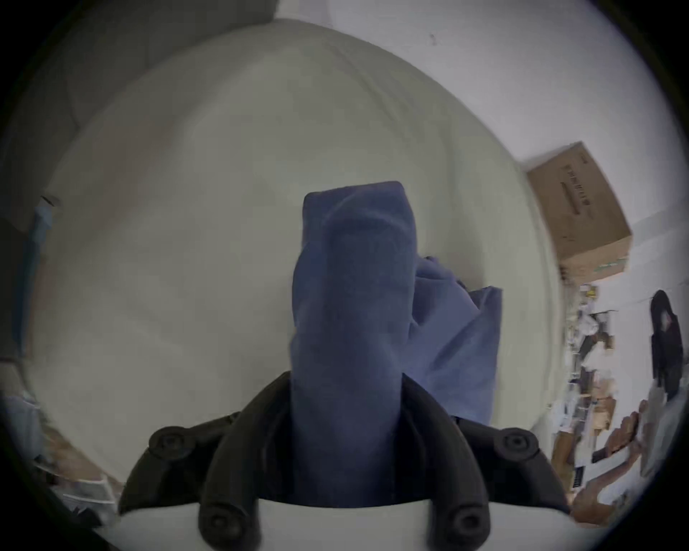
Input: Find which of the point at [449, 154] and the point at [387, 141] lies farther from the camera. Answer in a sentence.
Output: Comparing the point at [387, 141] and the point at [449, 154], the more distant object is the point at [449, 154].
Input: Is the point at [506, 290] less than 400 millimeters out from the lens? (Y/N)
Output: Y
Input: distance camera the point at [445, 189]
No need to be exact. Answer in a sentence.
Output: Measured from the camera, the point at [445, 189] is 223 millimeters away.
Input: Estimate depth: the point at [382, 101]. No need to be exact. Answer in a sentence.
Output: In camera coordinates, the point at [382, 101] has a depth of 223 millimeters.
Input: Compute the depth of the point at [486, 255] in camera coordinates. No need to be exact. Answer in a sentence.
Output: In camera coordinates, the point at [486, 255] has a depth of 239 millimeters.
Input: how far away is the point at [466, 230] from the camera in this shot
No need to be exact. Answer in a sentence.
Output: The distance from the camera to the point at [466, 230] comes out to 226 millimeters.
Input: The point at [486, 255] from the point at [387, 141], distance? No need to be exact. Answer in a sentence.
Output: Measured point to point, the point at [486, 255] and the point at [387, 141] are 198 millimeters apart.
